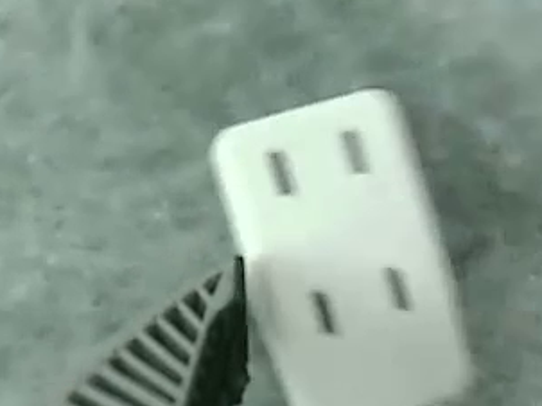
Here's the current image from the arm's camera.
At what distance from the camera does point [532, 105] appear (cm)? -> 12.8 cm
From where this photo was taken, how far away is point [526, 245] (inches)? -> 5.2 in
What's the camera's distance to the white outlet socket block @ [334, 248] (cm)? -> 11.2 cm
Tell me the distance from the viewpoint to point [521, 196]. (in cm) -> 13.1 cm
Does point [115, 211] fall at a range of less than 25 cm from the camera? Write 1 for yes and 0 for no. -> 1
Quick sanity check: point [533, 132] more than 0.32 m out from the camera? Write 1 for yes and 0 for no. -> 0
